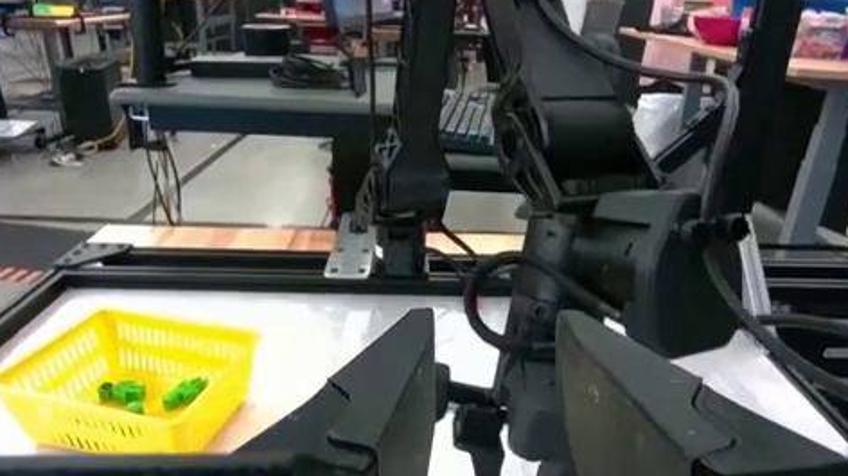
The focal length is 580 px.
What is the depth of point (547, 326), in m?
0.307
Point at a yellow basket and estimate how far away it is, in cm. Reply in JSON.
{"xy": [123, 345], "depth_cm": 48.7}
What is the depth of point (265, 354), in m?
0.529
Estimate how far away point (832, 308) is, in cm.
67.5
